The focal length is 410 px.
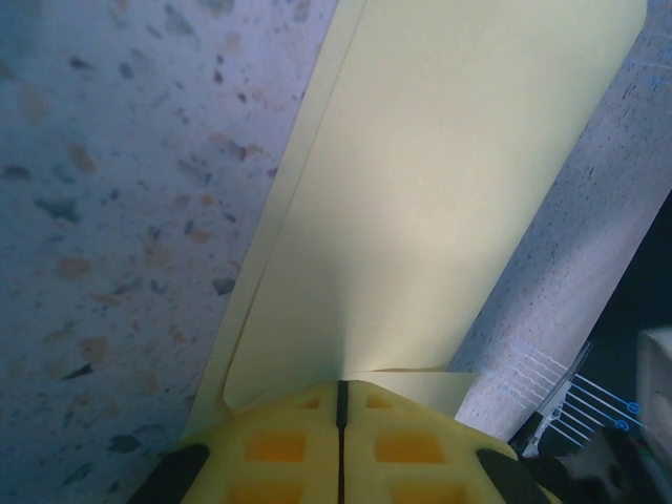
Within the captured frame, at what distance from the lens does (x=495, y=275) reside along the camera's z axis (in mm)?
140

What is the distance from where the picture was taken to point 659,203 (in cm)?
44.4

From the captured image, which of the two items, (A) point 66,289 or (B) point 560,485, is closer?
(A) point 66,289

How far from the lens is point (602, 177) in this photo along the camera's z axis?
0.192 m

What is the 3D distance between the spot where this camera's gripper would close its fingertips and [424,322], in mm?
34

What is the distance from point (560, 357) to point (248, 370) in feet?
1.407

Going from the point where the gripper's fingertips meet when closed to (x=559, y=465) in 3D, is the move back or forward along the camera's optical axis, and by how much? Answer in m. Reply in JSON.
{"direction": "forward", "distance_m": 0.037}

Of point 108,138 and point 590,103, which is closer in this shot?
point 108,138

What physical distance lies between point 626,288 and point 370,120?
63.9cm

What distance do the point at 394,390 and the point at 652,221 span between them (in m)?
0.512

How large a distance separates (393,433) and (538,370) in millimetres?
318

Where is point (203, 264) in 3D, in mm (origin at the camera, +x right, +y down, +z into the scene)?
(-17, 2, 53)

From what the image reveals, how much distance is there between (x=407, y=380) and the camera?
0.407 ft

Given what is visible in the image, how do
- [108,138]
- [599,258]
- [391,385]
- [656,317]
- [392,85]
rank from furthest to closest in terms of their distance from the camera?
[656,317]
[599,258]
[391,385]
[392,85]
[108,138]

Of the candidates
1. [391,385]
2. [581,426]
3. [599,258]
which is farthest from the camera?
[581,426]

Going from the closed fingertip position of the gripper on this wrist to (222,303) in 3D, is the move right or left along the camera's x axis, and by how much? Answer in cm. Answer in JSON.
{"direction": "left", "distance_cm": 1.8}

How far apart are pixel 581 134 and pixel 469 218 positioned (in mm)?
71

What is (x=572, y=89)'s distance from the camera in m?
0.116

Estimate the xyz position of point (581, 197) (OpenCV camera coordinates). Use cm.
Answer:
(11.0, -2.4, 18.2)

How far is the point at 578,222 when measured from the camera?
198mm

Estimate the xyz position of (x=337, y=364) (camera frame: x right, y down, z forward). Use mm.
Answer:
(0, 25, 90)

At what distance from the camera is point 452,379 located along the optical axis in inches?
6.29

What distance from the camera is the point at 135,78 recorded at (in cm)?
3.8

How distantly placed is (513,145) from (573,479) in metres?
0.106

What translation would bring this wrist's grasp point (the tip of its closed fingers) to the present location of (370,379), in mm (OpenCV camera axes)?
(8, -1, 12)

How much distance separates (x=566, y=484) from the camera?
0.410ft
